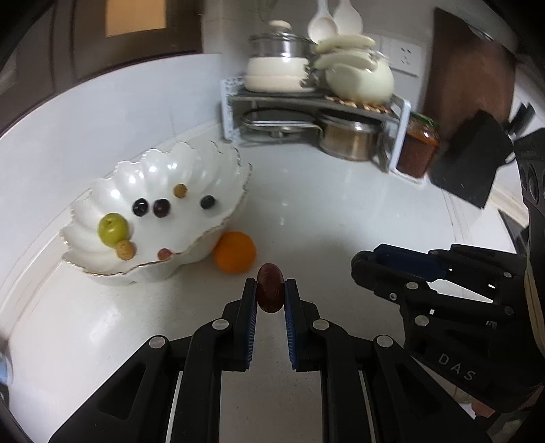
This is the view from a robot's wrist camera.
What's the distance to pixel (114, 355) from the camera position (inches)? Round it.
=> It's roughly 6 inches from the lens.
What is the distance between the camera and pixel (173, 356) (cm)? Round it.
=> 6 centimetres from the camera.
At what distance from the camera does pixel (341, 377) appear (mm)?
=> Maybe 51 millimetres.
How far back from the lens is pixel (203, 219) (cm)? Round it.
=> Its depth is about 28 centimetres.
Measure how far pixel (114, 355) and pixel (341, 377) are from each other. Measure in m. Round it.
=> Best guess: 0.23 metres.
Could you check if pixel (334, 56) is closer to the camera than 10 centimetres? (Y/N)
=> N
